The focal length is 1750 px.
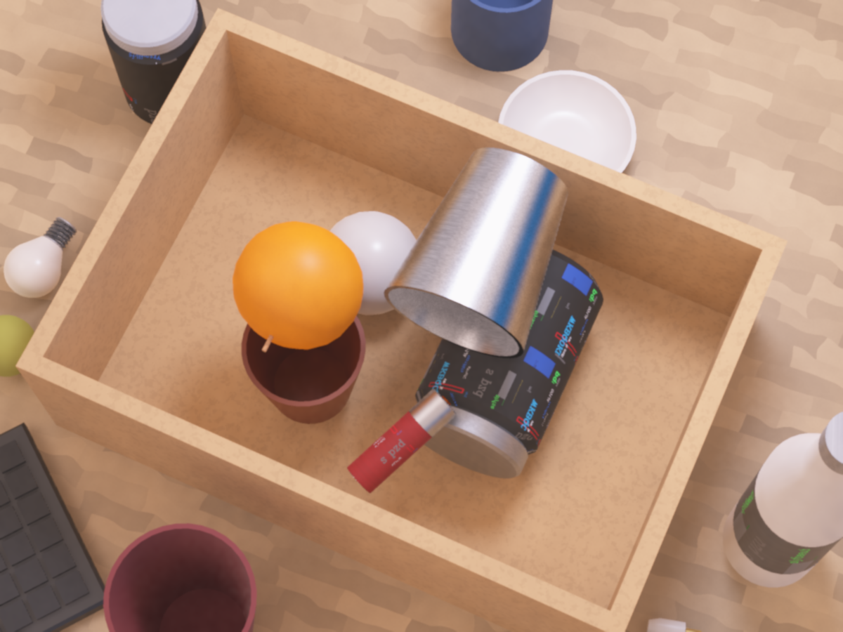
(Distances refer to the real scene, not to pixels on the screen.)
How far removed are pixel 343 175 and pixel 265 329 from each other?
0.654 feet

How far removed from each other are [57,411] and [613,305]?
14.37 inches

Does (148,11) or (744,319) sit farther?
(148,11)

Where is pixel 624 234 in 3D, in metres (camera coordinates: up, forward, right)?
(0.052, 1.109, 0.128)

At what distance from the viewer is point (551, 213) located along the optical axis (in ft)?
3.352

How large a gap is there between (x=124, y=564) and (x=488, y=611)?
0.223m

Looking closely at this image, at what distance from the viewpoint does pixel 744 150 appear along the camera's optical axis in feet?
3.930

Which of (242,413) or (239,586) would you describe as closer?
(239,586)

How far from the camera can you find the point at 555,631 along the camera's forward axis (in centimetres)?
102.7

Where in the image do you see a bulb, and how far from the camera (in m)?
[38, 261], 1.133 m

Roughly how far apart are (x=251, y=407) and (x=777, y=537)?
347mm

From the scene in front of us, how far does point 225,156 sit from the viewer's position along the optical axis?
1.193 m

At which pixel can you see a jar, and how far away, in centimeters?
(515, 387), 105.3 centimeters

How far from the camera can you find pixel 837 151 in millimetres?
1198

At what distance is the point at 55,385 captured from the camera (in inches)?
40.16

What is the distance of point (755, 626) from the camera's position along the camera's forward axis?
1086 mm

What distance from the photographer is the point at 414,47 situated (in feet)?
4.020

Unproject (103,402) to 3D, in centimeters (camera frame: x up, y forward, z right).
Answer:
(-5.0, 101.1, -18.3)

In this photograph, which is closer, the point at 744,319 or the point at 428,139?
the point at 744,319
